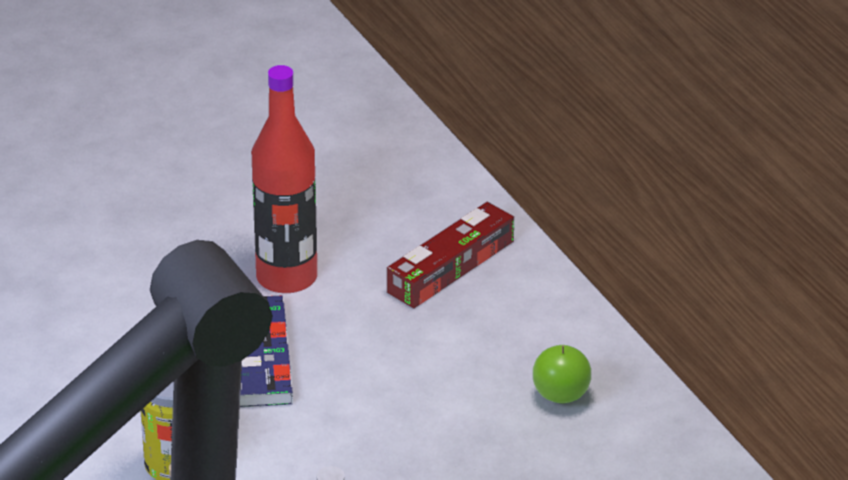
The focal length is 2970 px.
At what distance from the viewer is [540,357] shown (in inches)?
135.48

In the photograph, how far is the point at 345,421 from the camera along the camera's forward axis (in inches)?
135.19

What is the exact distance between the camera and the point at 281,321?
3.55 meters

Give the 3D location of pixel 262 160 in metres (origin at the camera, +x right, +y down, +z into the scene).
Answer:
(-0.191, -0.094, 3.510)

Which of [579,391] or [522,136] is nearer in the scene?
[579,391]

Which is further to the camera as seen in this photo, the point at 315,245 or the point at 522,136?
the point at 522,136

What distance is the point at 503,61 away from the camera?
215.75 inches

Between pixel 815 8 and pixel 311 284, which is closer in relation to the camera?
pixel 311 284

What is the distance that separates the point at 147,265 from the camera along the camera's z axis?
3.66 meters

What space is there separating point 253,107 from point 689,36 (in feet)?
5.86

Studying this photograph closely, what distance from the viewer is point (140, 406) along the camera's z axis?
9.448 feet

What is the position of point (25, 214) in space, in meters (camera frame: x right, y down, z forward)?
(-0.502, -0.032, 3.742)

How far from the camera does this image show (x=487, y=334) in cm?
355.9

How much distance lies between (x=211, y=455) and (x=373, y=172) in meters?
0.88

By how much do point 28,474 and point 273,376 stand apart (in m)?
0.68

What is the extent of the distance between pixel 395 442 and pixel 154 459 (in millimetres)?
281

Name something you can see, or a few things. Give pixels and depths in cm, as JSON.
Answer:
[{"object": "bottle", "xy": [284, 193], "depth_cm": 352.6}]

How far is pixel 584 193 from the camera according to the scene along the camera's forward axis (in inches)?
203.19
